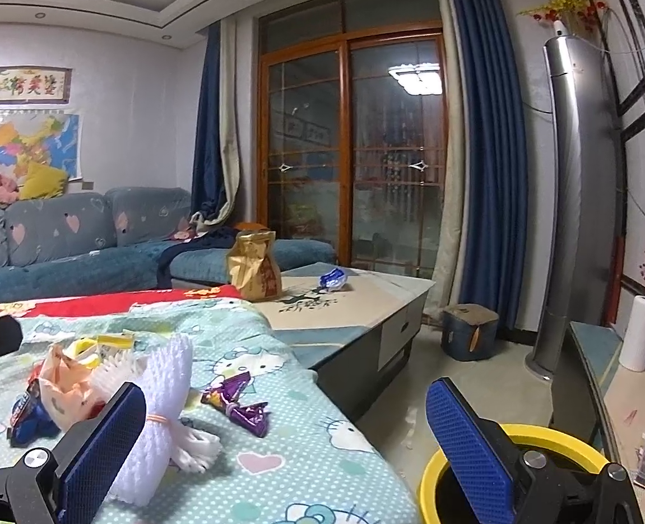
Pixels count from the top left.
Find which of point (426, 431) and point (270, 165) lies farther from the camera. point (270, 165)
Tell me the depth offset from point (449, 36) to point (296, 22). roughly 85 centimetres
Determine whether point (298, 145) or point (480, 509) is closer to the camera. point (480, 509)
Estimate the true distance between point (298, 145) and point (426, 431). roughly 243 centimetres
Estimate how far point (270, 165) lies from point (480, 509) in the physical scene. roughly 314 centimetres
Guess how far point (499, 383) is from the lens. roughly 146 centimetres
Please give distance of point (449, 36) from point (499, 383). roughly 206 centimetres
